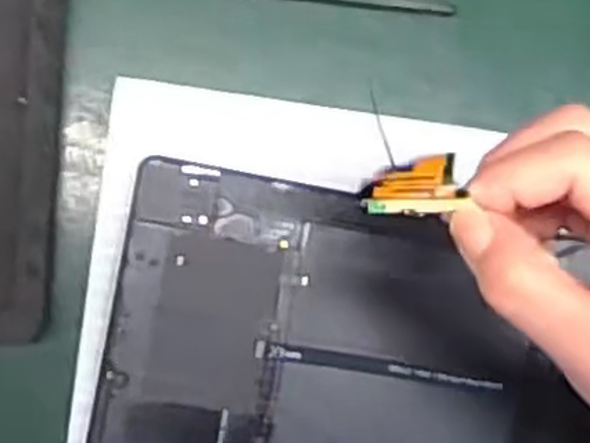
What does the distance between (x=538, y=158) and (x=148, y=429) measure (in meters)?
0.19

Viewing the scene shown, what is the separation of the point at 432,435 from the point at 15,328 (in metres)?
0.17

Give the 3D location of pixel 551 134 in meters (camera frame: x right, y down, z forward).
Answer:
(0.072, -0.024, 0.264)

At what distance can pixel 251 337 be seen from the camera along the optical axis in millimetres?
372

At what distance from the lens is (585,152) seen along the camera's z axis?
255 millimetres

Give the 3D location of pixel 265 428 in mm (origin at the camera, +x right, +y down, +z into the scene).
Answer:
(-12, 81, 373)

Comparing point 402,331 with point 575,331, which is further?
point 402,331

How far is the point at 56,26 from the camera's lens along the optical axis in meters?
0.34

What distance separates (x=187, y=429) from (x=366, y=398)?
0.07 m

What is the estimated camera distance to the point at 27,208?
1.122ft

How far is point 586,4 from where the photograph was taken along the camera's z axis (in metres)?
0.39

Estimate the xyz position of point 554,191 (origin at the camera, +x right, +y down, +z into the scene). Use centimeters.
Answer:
(7.0, -0.8, 25.4)

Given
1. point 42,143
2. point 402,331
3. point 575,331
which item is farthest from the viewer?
point 402,331

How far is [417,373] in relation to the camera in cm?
37.8

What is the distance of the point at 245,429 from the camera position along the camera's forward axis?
1.220ft

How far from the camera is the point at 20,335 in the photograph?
1.127ft

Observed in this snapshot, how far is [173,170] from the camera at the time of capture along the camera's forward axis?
36.6 cm

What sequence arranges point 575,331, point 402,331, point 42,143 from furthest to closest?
point 402,331
point 42,143
point 575,331

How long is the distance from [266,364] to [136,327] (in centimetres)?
5.3

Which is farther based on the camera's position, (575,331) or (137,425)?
(137,425)

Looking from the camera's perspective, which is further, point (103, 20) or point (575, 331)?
point (103, 20)

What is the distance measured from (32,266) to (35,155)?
0.04m

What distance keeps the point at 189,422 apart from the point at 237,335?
38 mm
